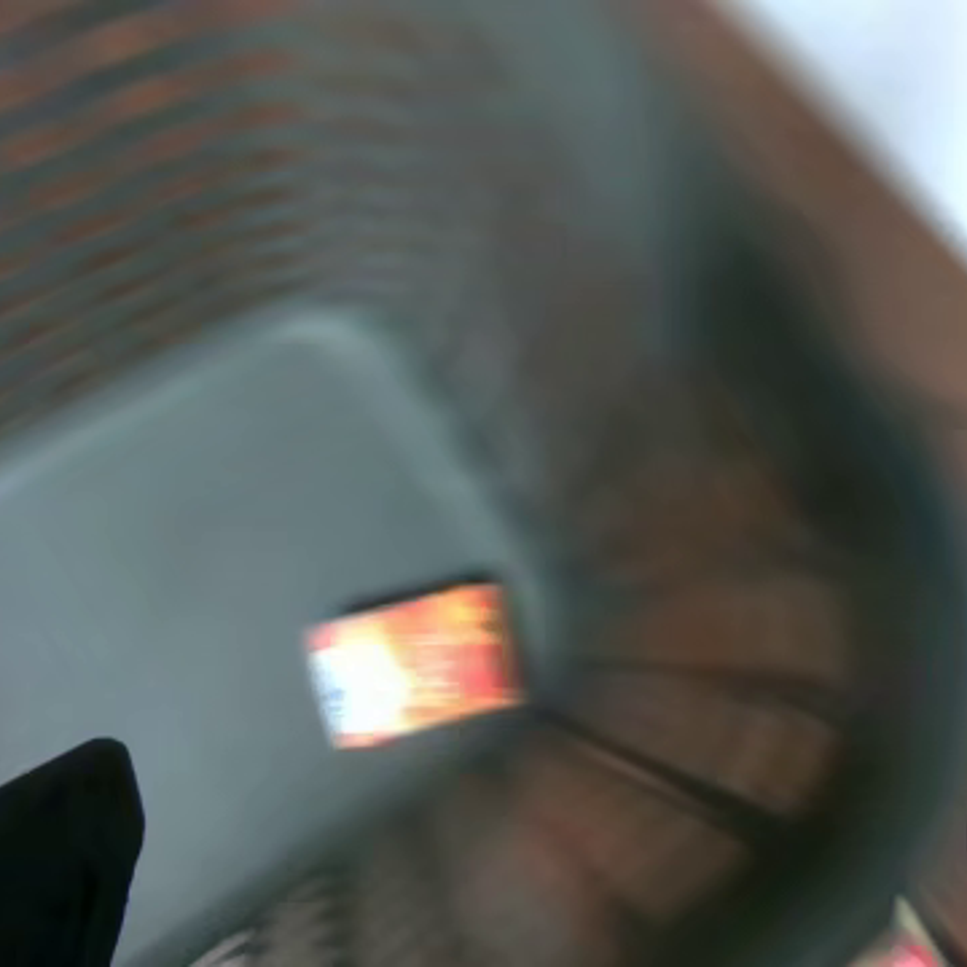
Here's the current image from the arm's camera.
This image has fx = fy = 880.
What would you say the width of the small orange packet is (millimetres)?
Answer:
Around 58 millimeters, I'd say.
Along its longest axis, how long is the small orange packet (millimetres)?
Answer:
I make the small orange packet about 88 millimeters.
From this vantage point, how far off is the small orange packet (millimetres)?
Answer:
The small orange packet sits about 384 millimeters away.
